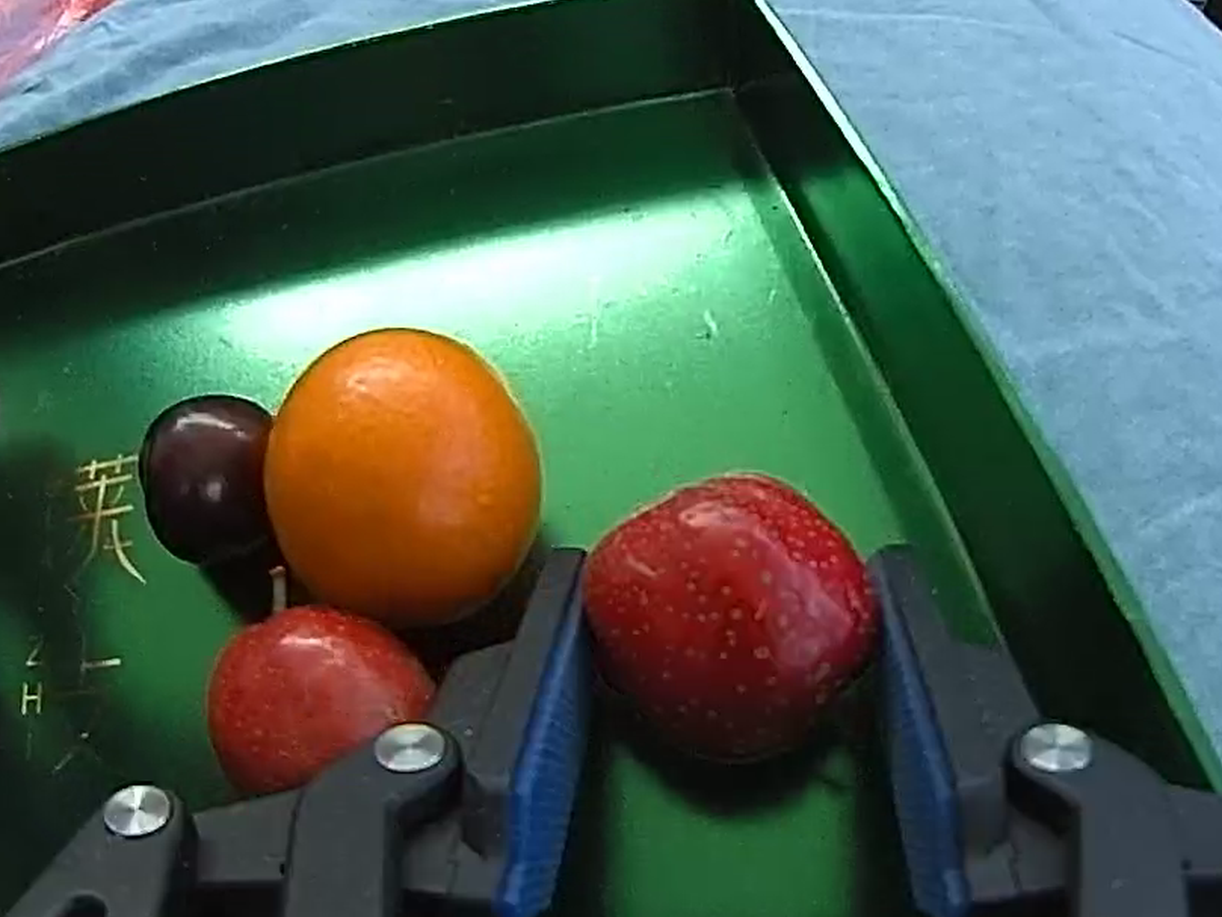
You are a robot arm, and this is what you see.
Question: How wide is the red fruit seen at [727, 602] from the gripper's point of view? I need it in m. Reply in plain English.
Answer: Measured across, the red fruit seen at [727, 602] comes to 0.031 metres.

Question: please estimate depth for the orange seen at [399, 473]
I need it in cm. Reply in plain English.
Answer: In camera coordinates, the orange seen at [399, 473] has a depth of 10.8 centimetres.

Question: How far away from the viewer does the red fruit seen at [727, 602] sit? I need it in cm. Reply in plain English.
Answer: The red fruit seen at [727, 602] lies at roughly 9.8 centimetres from the camera.

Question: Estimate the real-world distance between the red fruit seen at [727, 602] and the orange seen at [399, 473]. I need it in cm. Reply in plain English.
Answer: The distance from the red fruit seen at [727, 602] to the orange seen at [399, 473] is 4.3 centimetres.

